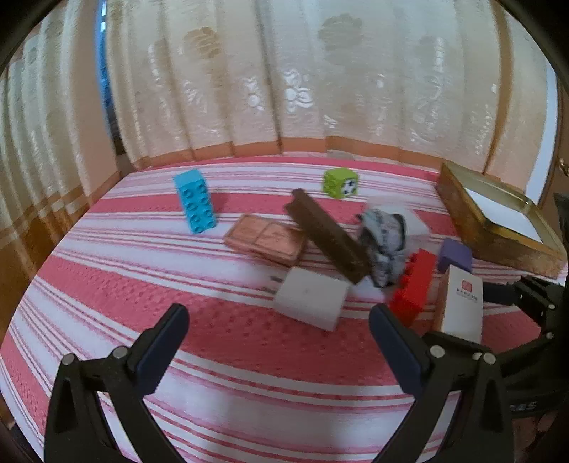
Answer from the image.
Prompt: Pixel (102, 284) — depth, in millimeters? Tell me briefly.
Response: Depth: 183 millimeters.

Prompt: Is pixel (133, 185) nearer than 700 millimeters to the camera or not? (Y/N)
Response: Y.

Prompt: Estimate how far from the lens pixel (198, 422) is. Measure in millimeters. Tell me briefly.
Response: Around 97 millimeters.

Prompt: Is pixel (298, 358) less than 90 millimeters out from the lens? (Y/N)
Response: N.

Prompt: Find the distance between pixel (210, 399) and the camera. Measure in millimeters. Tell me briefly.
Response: Approximately 111 millimeters.

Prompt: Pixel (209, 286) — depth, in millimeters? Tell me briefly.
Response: 183 millimeters, roughly.

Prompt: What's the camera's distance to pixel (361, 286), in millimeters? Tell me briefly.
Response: Around 175 millimeters.

